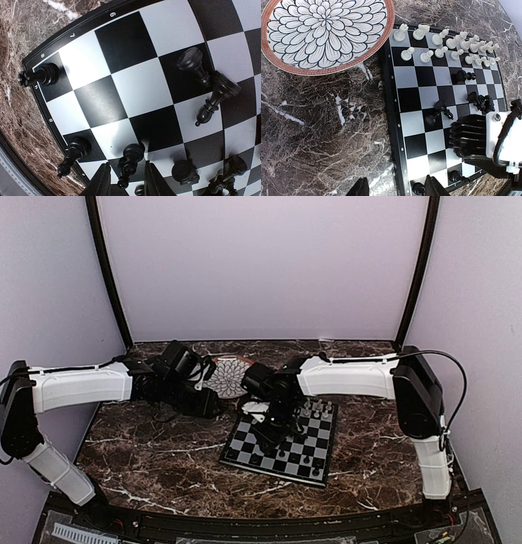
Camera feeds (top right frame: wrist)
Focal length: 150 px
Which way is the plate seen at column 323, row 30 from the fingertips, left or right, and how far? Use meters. left by 0.106 meters
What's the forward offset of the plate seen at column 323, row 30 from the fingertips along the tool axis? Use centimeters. 15.0 centimeters
